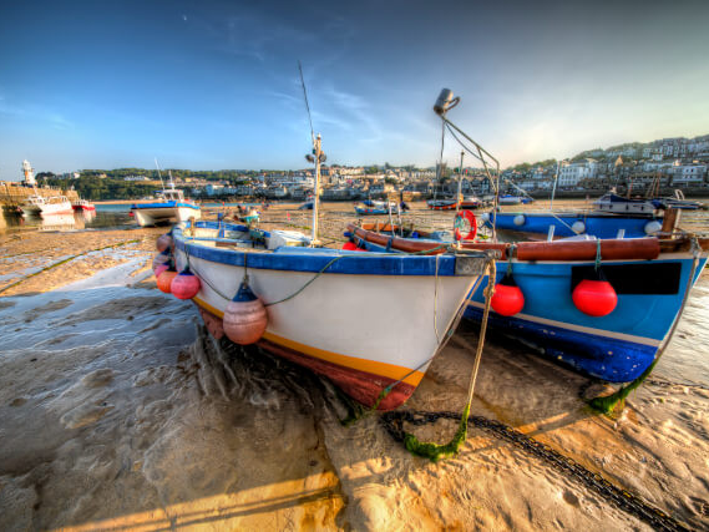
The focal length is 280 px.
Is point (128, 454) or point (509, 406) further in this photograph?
point (509, 406)

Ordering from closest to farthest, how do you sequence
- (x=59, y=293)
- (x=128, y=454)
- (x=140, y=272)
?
(x=128, y=454)
(x=59, y=293)
(x=140, y=272)

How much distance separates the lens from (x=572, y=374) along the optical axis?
423cm

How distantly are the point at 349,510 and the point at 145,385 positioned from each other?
3.57 meters

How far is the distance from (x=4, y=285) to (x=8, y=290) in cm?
87

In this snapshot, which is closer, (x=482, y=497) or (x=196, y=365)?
(x=482, y=497)

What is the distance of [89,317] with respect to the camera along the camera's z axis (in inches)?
252

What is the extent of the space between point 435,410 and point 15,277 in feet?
45.7

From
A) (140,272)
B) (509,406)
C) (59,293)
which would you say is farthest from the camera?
(140,272)

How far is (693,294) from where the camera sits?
23.6 ft

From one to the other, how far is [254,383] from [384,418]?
2.01 metres

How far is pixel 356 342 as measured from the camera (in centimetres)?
337

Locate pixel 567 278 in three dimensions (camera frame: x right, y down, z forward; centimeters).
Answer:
(293, 18, 382)

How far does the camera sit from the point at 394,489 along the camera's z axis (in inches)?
102

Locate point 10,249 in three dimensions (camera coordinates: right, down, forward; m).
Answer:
(-18.09, -0.84, 14.49)

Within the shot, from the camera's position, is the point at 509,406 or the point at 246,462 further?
the point at 509,406

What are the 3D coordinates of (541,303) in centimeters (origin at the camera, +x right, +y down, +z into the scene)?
(281, 57, 418)

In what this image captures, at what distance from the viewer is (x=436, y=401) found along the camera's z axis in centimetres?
376

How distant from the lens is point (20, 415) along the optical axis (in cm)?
355

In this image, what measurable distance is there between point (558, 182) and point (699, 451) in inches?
3810

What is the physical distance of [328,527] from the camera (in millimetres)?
2313

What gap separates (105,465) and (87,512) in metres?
0.51

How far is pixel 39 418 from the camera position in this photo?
3507mm
